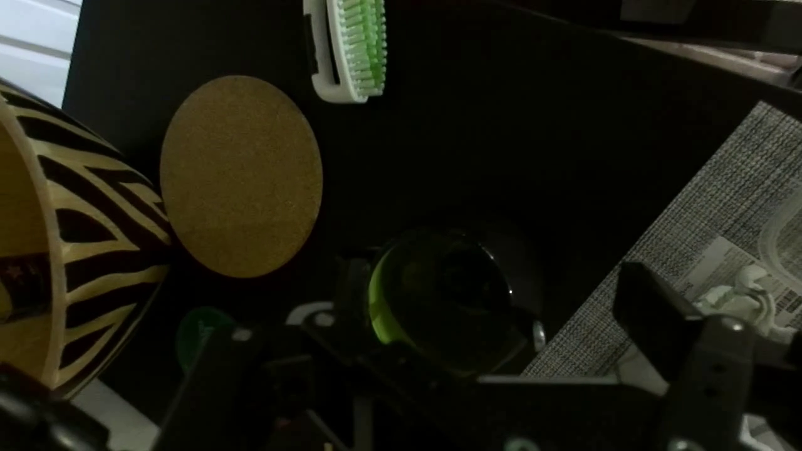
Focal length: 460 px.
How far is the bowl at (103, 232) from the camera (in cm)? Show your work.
True span ≈ 20.3 cm
Opposite edges: (87, 129), (87, 384)
Span in pixels = 384 - 129 = 255 px
Depth = focal length × true span / span in pixels = 460 × 20.3 / 255 = 36.6 cm
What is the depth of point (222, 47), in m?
0.424
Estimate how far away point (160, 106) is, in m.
0.460
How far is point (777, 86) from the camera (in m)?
0.270
